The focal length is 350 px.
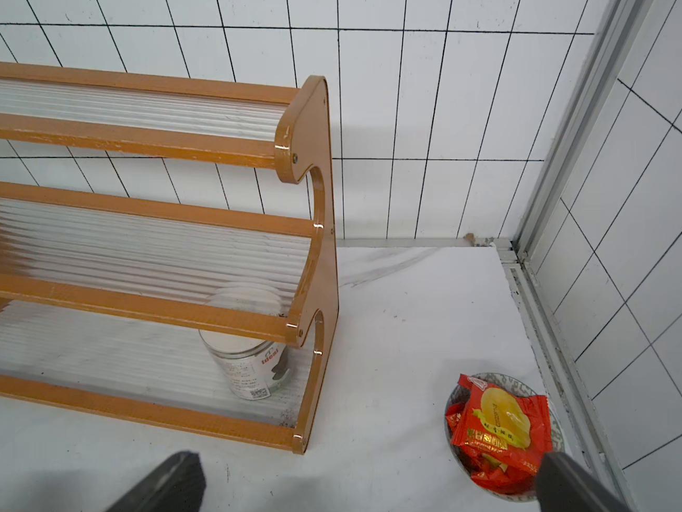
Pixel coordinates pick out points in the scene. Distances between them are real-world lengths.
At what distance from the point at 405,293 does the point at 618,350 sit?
0.928 ft

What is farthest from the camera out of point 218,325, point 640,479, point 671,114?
point 640,479

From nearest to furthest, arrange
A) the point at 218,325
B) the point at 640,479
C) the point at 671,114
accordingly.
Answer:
the point at 218,325
the point at 671,114
the point at 640,479

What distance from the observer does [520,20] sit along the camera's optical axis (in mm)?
405

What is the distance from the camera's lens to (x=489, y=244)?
0.622 metres

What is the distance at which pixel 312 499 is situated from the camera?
35.5 cm

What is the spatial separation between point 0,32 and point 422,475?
67.6 centimetres

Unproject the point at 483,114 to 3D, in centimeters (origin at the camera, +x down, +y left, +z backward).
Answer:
(-18.4, -20.1, -48.3)

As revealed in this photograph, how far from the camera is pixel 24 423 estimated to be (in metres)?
0.428

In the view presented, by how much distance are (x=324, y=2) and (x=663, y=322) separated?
495 millimetres

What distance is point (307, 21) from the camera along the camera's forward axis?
1.405 ft

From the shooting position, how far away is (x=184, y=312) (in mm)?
323

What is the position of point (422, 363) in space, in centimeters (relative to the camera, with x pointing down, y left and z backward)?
(13.3, -11.0, -45.3)

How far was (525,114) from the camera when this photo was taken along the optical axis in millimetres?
480

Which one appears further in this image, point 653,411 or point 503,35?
point 503,35

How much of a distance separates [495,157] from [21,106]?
0.536 meters

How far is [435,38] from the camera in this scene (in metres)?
0.426

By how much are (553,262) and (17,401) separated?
0.756 meters

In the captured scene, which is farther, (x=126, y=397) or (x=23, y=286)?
(x=126, y=397)

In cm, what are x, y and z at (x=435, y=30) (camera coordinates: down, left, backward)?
(-25.1, -11.4, -42.1)

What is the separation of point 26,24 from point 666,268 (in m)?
0.759

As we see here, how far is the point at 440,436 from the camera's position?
0.389 m
